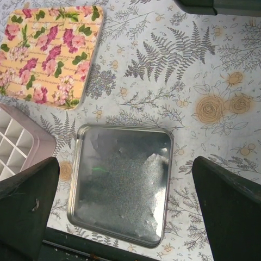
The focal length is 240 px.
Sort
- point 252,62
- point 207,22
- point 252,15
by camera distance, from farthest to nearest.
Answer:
point 207,22 > point 252,62 > point 252,15

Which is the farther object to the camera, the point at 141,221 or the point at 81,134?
the point at 81,134

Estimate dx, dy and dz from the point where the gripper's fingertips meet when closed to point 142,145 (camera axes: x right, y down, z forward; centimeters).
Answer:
(2.2, 0.5, 24.4)

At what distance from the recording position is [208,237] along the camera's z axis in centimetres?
12.1

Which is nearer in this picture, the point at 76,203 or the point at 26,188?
the point at 26,188

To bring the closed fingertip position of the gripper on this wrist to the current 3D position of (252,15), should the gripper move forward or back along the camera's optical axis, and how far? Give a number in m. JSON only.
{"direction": "forward", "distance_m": 0.059}

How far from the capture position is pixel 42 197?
0.119 meters

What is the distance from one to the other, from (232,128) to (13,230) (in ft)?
1.032

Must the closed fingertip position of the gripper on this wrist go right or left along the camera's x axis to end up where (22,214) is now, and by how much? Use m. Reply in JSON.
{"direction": "left", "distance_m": 0.042}

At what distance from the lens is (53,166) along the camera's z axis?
5.32 inches

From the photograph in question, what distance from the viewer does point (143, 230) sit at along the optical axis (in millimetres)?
372

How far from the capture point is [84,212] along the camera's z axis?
0.426m

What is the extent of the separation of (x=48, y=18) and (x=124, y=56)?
0.784ft

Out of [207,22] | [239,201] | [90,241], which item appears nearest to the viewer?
[239,201]

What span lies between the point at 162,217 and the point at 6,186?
30.8 cm

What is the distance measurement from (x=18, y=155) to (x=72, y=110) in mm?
138

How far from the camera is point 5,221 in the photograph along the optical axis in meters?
0.083

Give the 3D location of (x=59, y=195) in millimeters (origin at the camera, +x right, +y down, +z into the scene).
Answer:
(-140, 128, 457)

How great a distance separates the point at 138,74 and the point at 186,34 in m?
0.102

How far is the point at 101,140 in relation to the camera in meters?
0.431

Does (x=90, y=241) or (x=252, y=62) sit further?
(x=90, y=241)

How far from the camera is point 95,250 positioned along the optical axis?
16.44 inches

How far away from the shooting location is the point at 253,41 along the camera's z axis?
34.0cm

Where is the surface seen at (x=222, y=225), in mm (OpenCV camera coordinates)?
(41, 42, 103)

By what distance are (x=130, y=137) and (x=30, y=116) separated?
0.848ft

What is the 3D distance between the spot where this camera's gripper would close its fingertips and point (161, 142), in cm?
23.6

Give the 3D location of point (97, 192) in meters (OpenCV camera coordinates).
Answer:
(-0.060, 0.111, 0.420)
